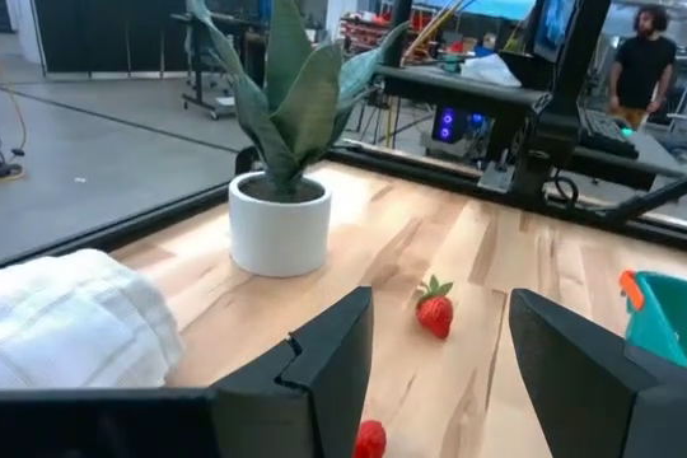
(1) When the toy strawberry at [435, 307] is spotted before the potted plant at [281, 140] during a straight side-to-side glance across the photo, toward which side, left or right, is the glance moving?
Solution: Left
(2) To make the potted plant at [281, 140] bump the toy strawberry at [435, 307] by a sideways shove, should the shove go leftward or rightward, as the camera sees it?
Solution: Rightward
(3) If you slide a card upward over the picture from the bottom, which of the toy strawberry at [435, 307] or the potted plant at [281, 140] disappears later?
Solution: The potted plant
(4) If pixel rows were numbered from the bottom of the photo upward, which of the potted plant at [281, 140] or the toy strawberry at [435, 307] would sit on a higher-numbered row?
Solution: The potted plant
